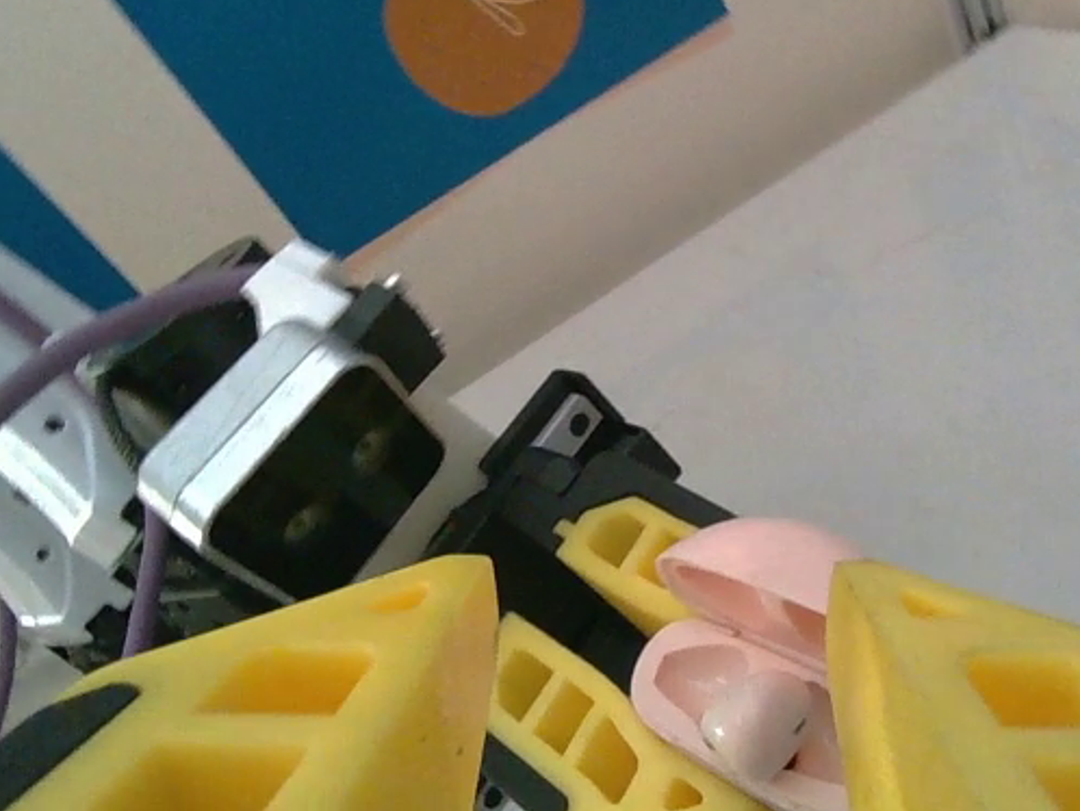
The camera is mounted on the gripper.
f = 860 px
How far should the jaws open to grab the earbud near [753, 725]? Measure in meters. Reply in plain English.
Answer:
It's about 0.017 meters across.
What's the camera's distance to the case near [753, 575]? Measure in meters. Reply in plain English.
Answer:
About 0.139 meters.
